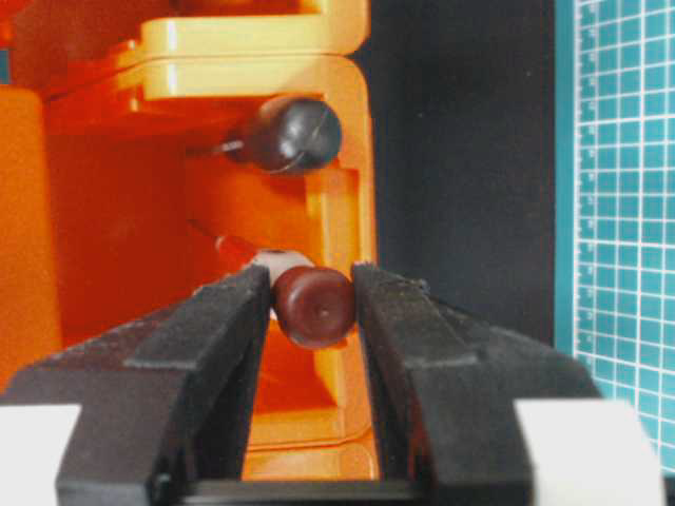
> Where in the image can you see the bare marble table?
not in frame
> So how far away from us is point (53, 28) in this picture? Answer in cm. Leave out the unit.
27.6
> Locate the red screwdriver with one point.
(313, 307)
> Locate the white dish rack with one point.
white dish rack not visible
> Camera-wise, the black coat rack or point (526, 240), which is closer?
not in this picture
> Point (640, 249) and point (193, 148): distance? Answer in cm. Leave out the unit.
19.8
